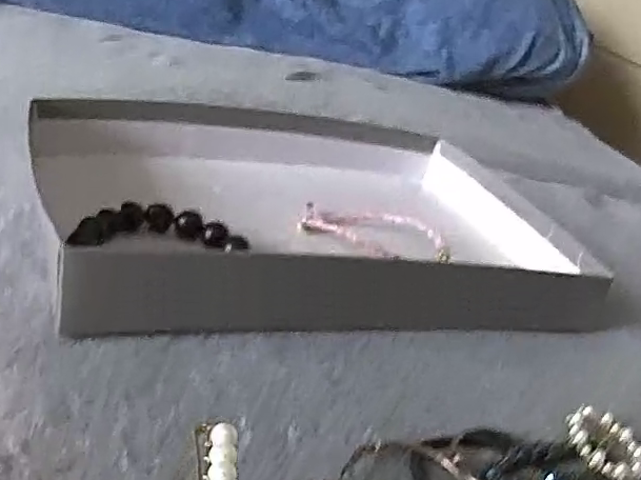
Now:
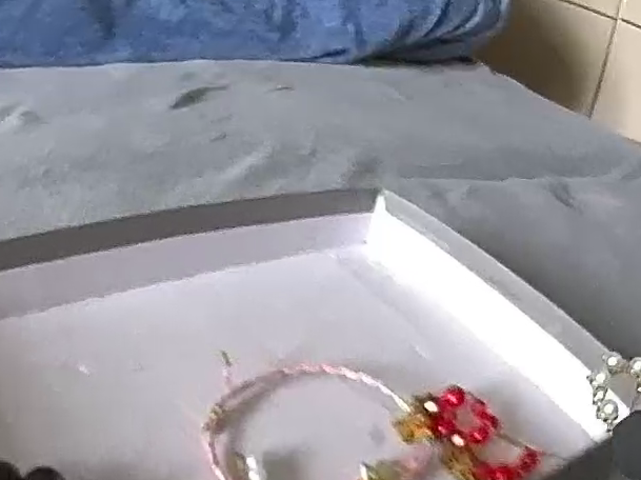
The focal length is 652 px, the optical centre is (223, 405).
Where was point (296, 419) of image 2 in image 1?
[364, 234]
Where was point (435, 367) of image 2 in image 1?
[459, 246]
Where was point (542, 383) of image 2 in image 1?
hidden
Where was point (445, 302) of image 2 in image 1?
[475, 220]
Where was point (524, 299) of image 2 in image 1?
[531, 215]
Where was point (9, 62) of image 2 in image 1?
[149, 27]
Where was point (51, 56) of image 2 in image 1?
[185, 29]
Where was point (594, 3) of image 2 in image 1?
out of view
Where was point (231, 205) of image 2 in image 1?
[331, 121]
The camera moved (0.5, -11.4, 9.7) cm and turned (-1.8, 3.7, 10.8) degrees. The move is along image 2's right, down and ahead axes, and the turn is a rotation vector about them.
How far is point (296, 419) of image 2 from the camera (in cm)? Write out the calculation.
In image 1: (364, 234)
Lens distortion: too large to triangulate
Depth ≈ 24.1 cm
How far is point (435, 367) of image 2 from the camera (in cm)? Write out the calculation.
In image 1: (459, 246)
Lens distortion: too large to triangulate
Depth ≈ 27.5 cm
